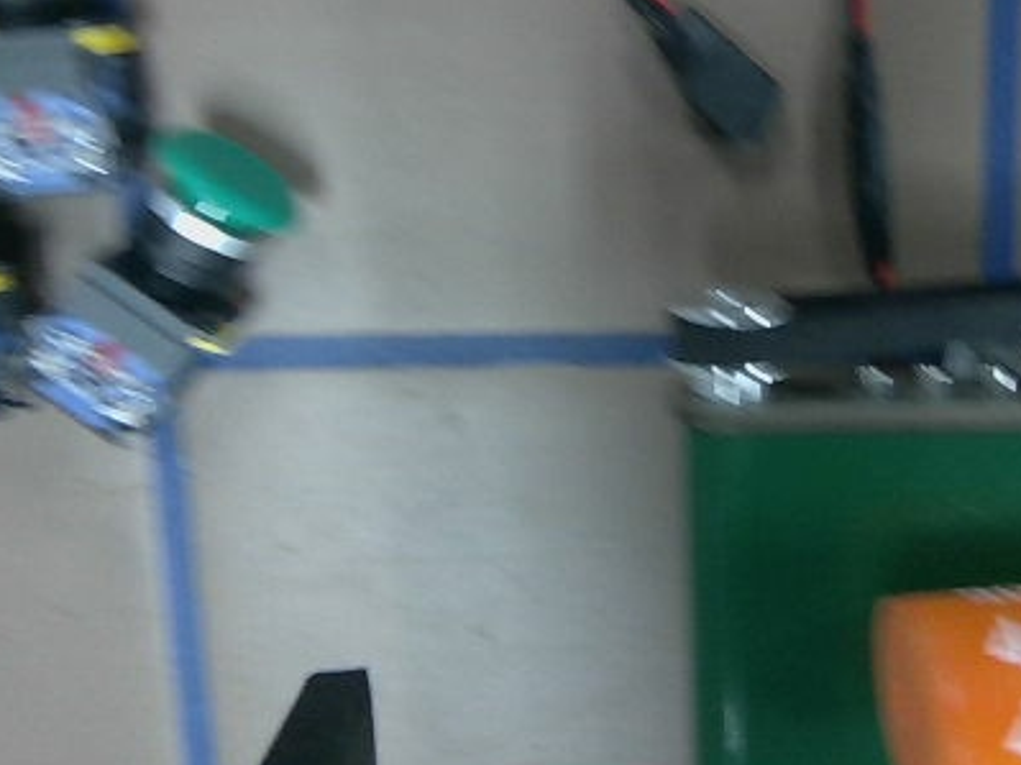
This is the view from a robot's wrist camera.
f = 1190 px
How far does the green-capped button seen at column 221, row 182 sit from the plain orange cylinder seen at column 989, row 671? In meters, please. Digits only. 0.231
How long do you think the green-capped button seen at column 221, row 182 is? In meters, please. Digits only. 0.042
